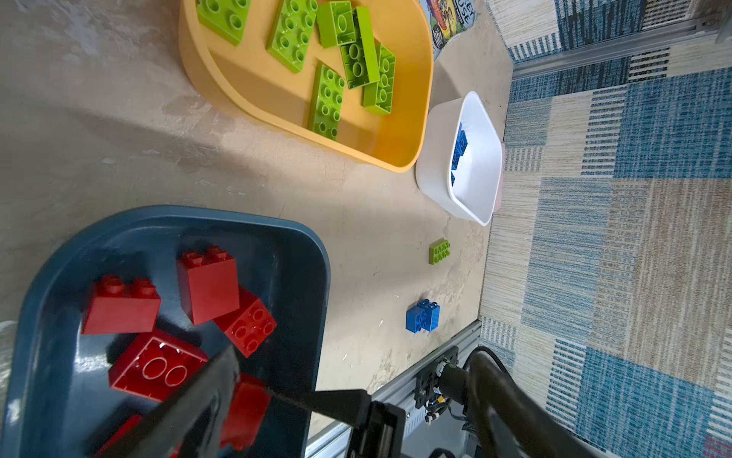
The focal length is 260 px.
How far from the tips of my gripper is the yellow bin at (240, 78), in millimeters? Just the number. 211
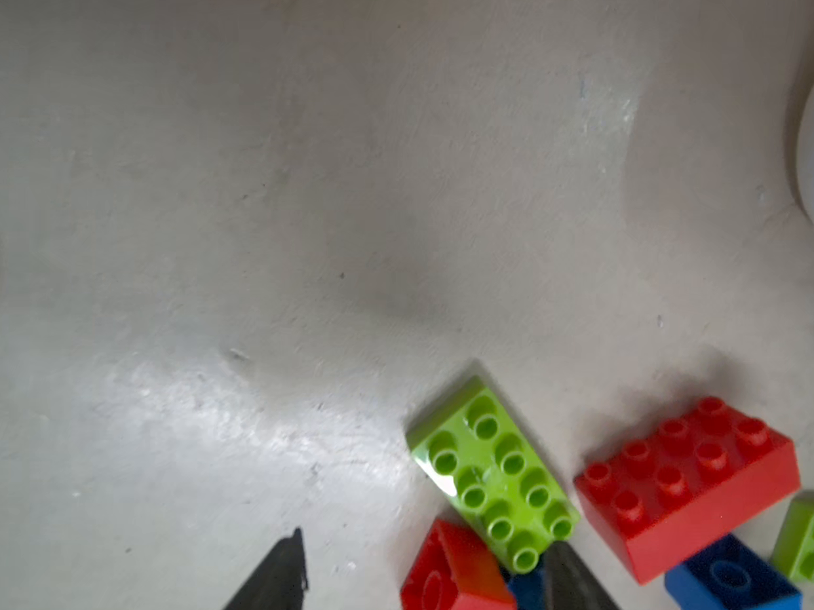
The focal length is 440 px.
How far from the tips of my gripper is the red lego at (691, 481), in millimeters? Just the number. 102
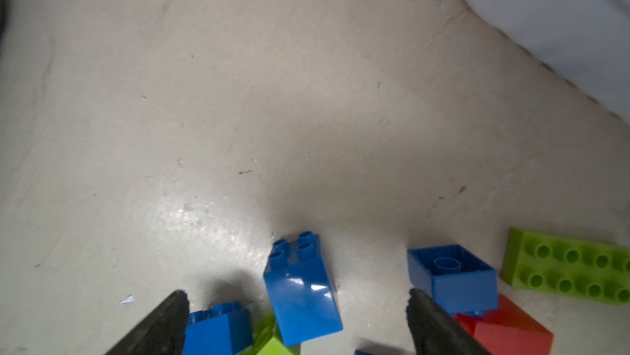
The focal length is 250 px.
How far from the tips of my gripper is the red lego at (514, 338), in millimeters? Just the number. 119
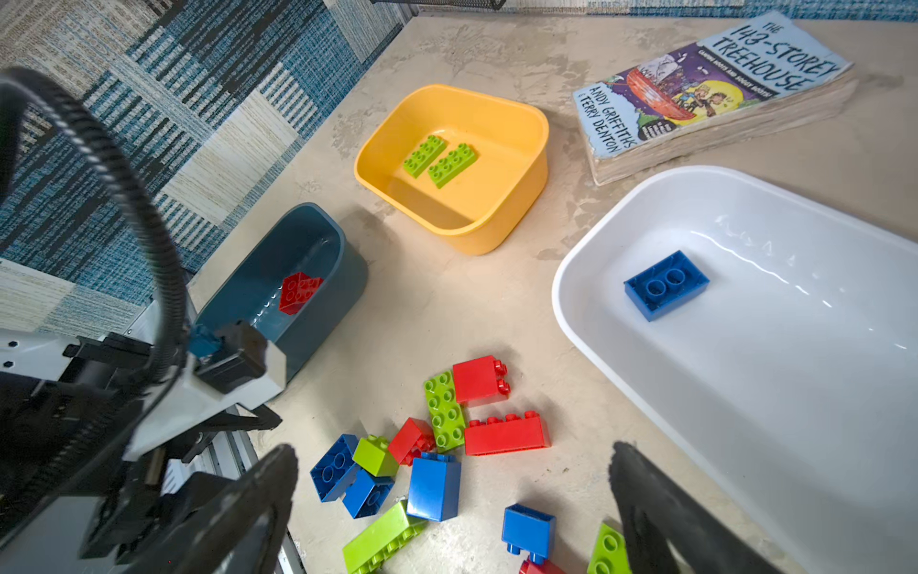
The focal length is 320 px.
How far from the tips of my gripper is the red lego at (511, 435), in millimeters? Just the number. 180
